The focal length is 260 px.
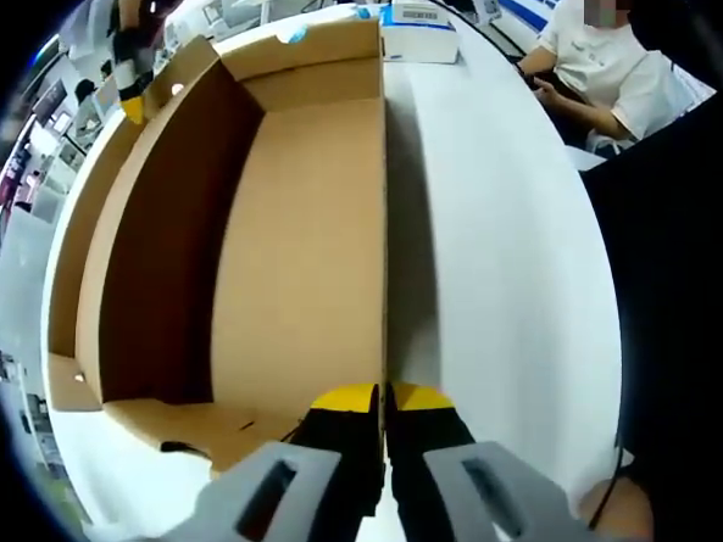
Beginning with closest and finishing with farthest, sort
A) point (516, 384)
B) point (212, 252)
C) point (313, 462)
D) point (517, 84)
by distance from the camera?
point (313, 462) → point (516, 384) → point (212, 252) → point (517, 84)

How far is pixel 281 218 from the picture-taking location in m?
0.190

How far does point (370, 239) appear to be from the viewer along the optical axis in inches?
6.95

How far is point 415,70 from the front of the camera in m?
0.237

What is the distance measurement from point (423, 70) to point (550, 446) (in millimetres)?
403

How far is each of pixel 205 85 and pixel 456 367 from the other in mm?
302

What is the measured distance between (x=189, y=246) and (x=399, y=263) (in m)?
0.159

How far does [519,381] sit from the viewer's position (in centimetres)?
13.8

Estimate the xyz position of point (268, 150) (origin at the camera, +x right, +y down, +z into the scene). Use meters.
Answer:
(-0.089, -0.113, 0.213)

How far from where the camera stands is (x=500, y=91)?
0.216 meters

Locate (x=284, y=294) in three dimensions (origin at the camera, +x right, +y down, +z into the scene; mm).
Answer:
(-53, 16, 172)

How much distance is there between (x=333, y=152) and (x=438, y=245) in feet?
0.386

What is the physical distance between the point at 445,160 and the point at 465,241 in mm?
75

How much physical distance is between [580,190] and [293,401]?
0.305 m

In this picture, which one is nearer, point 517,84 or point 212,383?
point 212,383

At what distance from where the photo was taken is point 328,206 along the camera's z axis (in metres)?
0.188

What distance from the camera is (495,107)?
0.208 metres

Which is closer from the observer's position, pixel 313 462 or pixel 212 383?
pixel 313 462

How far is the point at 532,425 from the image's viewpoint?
0.416 feet

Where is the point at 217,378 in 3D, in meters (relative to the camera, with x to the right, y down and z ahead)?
(-0.109, 0.080, 0.160)

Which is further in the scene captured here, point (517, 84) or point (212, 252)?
point (517, 84)

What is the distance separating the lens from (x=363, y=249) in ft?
0.575

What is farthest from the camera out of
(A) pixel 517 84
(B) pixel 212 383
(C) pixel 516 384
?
(A) pixel 517 84
